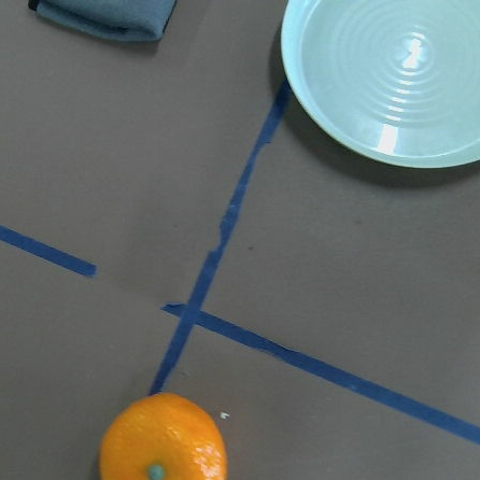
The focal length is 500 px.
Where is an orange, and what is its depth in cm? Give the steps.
Location: (163, 456)
Edges: (100, 454), (225, 454)
Size in the image = 225 − 100 = 125 px
Actual size ≈ 6.8 cm
Distance from the camera = focal length × actual size ÷ size in the image = 500 × 6.8 ÷ 125 = 27.2 cm
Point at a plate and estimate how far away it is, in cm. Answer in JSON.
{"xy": [419, 83], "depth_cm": 34.3}
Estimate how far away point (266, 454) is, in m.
0.311
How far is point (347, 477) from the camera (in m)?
0.305
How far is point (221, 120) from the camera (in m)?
0.355
